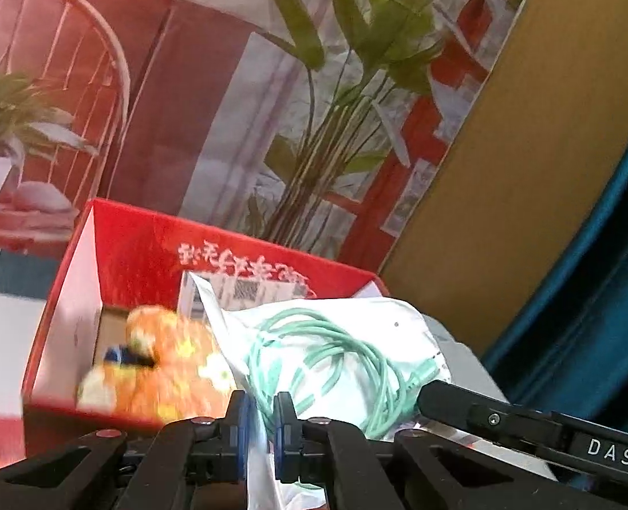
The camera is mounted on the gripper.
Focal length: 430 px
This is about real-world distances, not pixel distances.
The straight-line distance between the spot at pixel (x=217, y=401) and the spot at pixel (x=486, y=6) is 698 millimeters.
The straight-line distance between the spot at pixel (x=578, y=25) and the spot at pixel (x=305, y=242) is 659 millimeters.
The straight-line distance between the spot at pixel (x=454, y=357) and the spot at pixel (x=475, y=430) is 539 millimeters.
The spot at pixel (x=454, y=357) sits 677 millimeters from the camera.
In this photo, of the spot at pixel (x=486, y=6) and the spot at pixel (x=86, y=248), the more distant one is the spot at pixel (x=486, y=6).
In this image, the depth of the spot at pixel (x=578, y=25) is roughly 583 millimeters.
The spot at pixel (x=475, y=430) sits 171 millimeters from the camera.
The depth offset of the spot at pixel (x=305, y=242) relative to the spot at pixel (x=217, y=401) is 416 millimeters.
